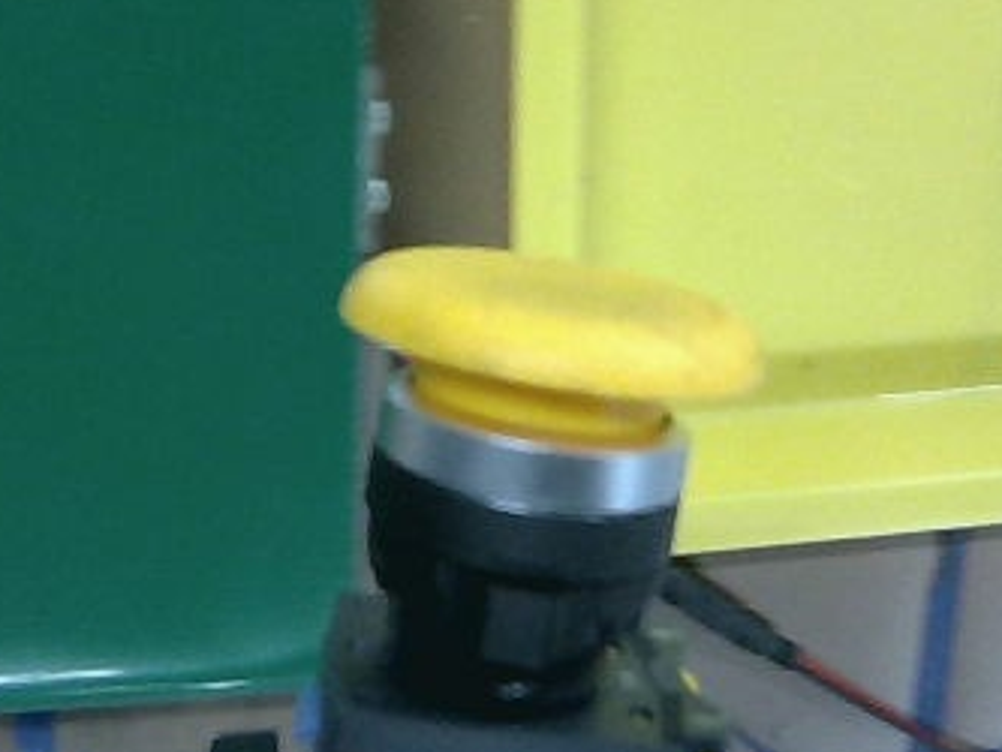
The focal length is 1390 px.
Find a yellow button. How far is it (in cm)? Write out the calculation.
Position in the image: (525, 344)
Opposite edges: (345, 315), (752, 383)
Size in pixels = sqrt((752 - 345)^2 + (383 - 315)^2) = 413 px
Actual size ≈ 4.1 cm
Distance from the camera = focal length * actual size / size in pixels = 1390 * 4.1 / 413 = 13.8 cm
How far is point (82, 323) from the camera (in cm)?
24.7
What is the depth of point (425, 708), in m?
0.130
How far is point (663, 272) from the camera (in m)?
0.332
